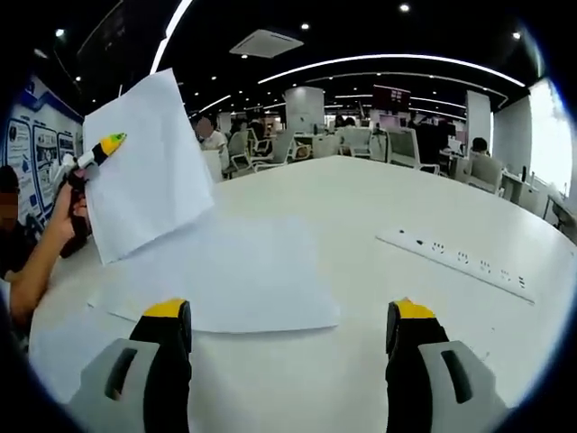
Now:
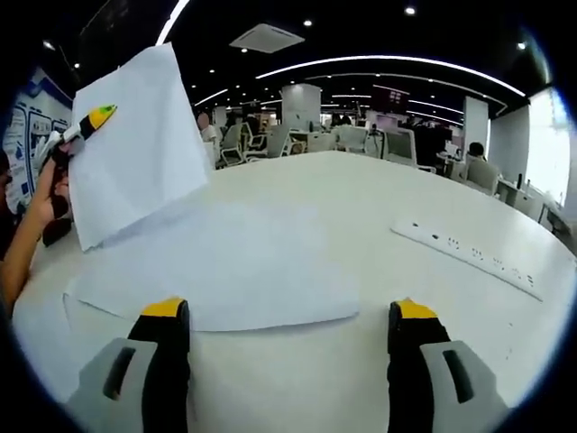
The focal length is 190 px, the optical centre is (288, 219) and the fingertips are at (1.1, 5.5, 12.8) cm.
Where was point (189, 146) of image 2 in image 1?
[195, 171]
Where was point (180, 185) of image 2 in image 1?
[188, 207]
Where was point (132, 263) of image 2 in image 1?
[149, 274]
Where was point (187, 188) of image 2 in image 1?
[194, 211]
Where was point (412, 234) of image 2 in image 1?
[397, 241]
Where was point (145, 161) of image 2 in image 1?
[157, 184]
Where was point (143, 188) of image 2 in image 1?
[157, 209]
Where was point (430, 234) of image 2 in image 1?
[415, 240]
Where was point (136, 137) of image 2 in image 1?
[147, 163]
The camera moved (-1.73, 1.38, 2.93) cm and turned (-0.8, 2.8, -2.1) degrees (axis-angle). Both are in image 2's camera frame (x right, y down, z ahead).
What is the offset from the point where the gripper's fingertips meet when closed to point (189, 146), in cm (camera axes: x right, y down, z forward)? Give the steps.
Match in image 1: (195, 171)
Lens distortion: too large to triangulate
Estimated depth ≈ 21.1 cm
Right of the camera ≈ -12.9 cm
Down from the camera ≈ -9.5 cm
Offset = (right, down, depth) − fingertips = (-12.9, -9.5, 21.1) − (1.1, 5.5, 12.8) = (-14.0, -15.0, 8.3) cm
Would the fingertips close on that exact spot? no
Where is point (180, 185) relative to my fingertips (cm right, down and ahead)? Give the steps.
Match in image 1: (188, 207)
Lens distortion: too large to triangulate
Estimated depth ≈ 20.5 cm
Right of the camera ≈ -13.3 cm
Down from the camera ≈ -4.2 cm
Offset = (right, down, depth) − fingertips = (-13.3, -4.2, 20.5) − (1.1, 5.5, 12.8) = (-14.4, -9.7, 7.7) cm
Would the fingertips close on that exact spot? no
